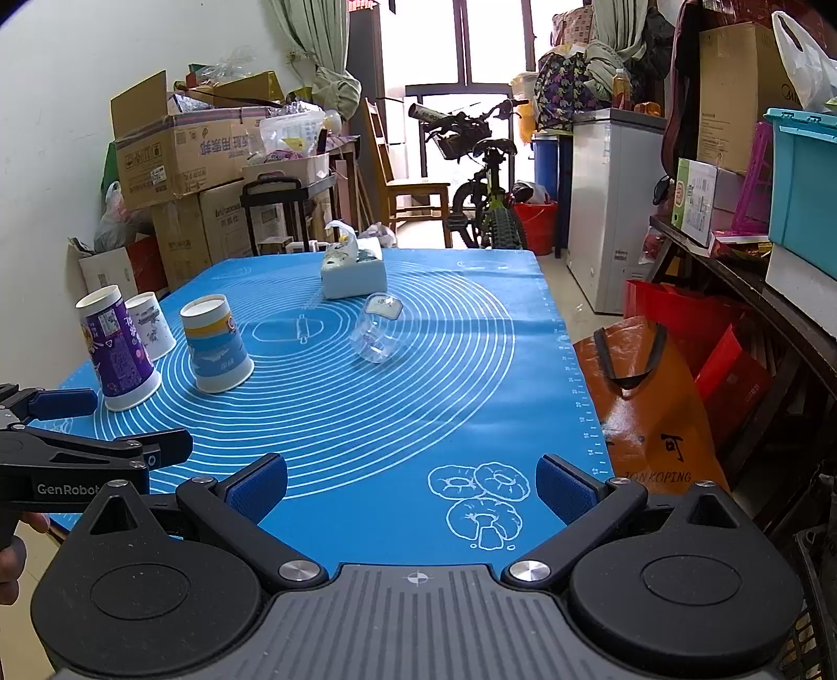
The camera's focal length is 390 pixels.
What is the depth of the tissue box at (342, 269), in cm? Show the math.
Actual span ≈ 8.9 cm
Edge pixels: (320, 272), (383, 264)
Apparent span = √((383 − 320)² + (272 − 264)²) = 64 px
Distance = focal length × actual span / apparent span = 390 × 8.9 / 64 = 54.2 cm
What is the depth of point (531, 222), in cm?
200.4
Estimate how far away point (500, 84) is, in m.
2.456
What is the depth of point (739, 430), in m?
0.617
